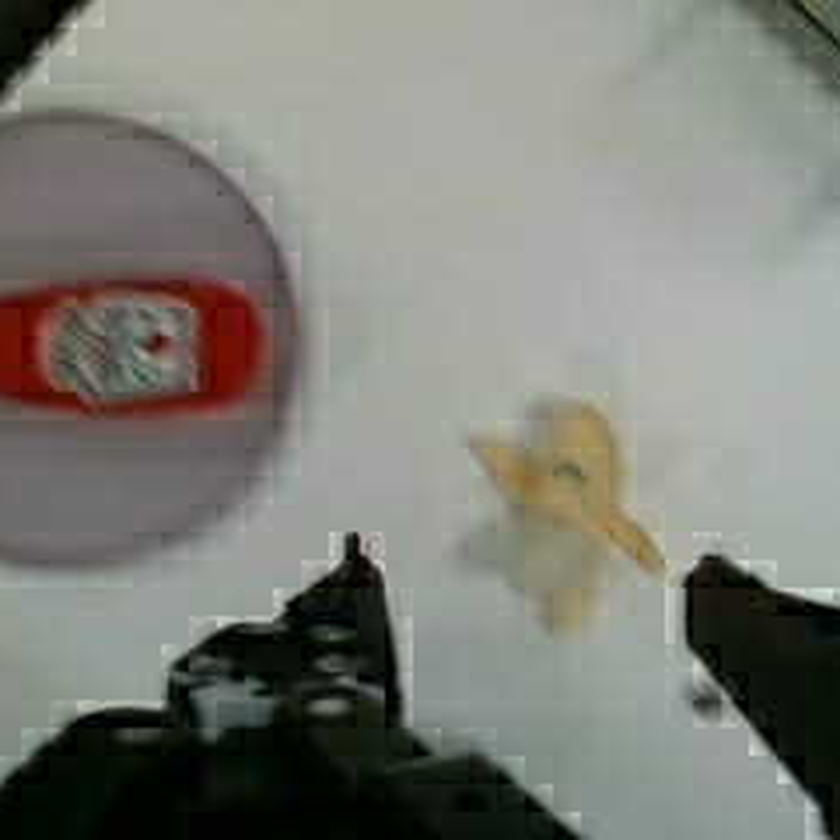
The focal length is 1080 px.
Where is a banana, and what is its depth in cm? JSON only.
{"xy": [565, 502], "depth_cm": 58.9}
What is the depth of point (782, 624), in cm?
14.4
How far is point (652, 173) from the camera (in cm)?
58.8
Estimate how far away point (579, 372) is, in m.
0.587
